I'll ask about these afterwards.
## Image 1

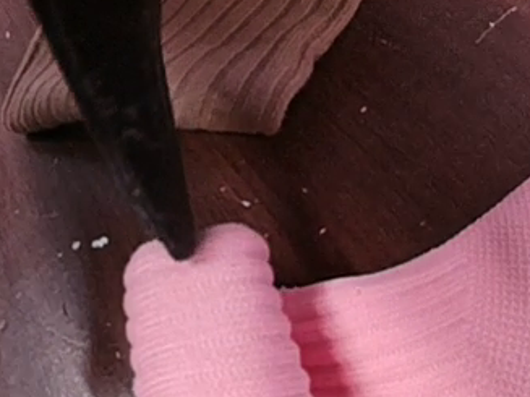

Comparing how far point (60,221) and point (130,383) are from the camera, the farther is point (60,221).
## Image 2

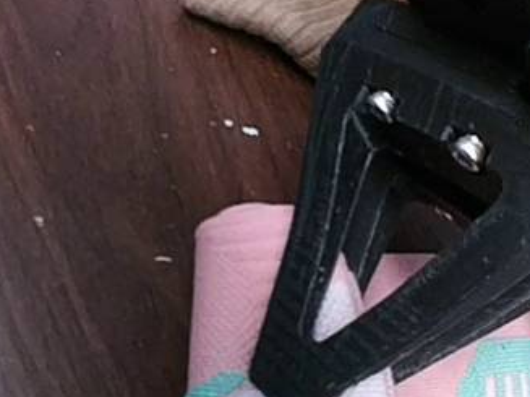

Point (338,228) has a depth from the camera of 11 cm.
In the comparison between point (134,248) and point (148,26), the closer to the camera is point (134,248).
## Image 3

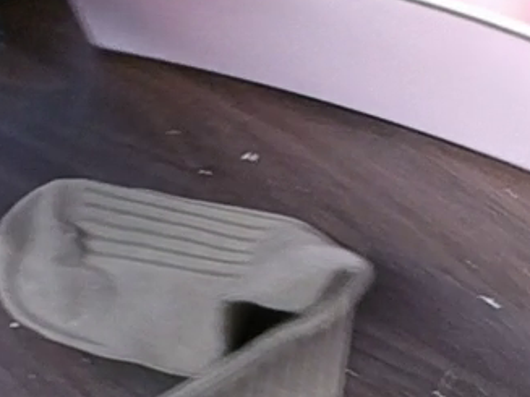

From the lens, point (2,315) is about 21 cm away.
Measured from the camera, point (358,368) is 20 cm away.
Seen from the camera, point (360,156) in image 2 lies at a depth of 11 cm.
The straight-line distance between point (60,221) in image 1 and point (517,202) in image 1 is 10 cm.
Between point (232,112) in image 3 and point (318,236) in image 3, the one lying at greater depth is point (232,112) in image 3.
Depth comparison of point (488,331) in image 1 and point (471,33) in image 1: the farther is point (471,33) in image 1.
